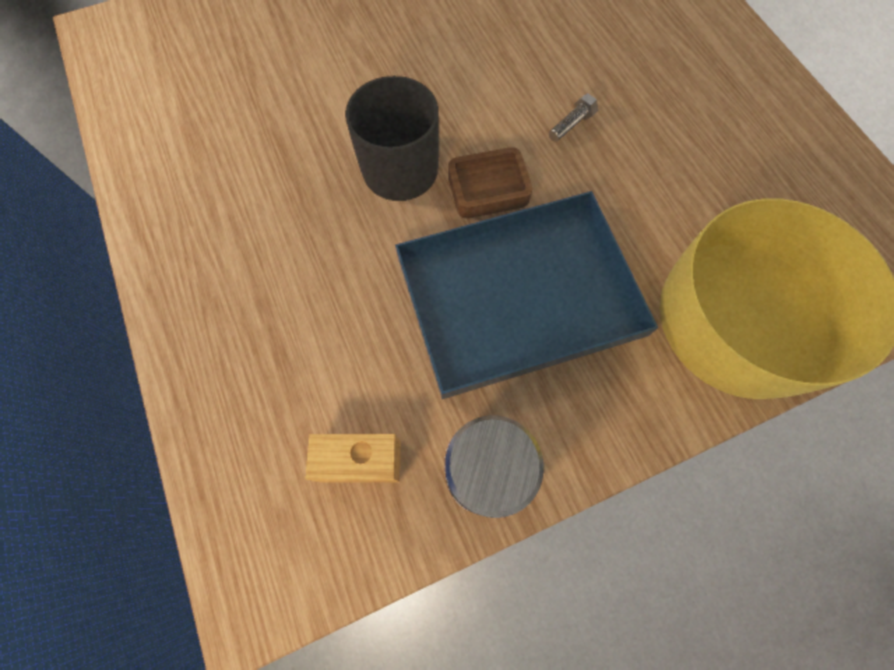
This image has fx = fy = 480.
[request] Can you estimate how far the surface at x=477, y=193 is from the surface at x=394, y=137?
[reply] ~5 inches
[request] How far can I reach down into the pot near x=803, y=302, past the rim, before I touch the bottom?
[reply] ~3 inches
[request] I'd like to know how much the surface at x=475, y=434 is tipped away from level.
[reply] ~1°
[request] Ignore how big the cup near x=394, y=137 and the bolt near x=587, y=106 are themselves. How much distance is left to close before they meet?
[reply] ~5 inches
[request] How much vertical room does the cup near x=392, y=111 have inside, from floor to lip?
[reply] ~3 inches
